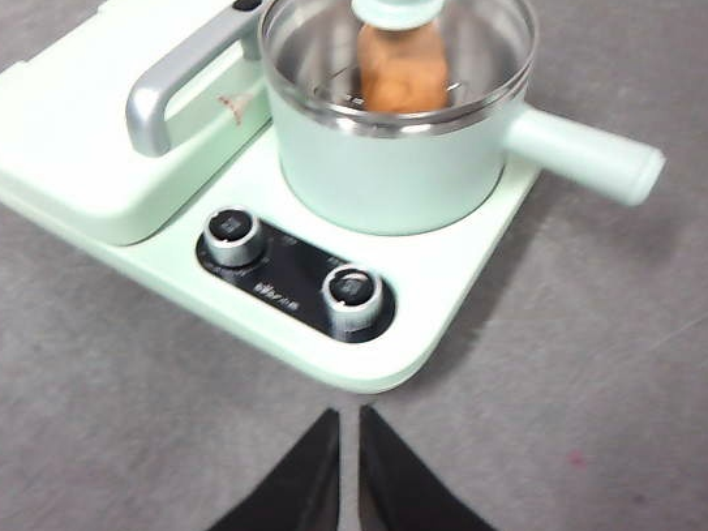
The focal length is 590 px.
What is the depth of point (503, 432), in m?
0.354
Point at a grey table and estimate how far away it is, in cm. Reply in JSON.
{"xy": [77, 432], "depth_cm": 36.1}
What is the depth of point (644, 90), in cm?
52.7
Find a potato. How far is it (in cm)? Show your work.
Location: (402, 71)
Opposite edges: (361, 70), (447, 66)
Apparent size = sqrt((447 - 361)^2 + (70 - 66)^2) = 86 px
True size: about 5.1 cm
Depth = focal length * true size / apparent size = 590 * 5.1 / 86 = 35.0 cm
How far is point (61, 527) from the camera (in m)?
0.330
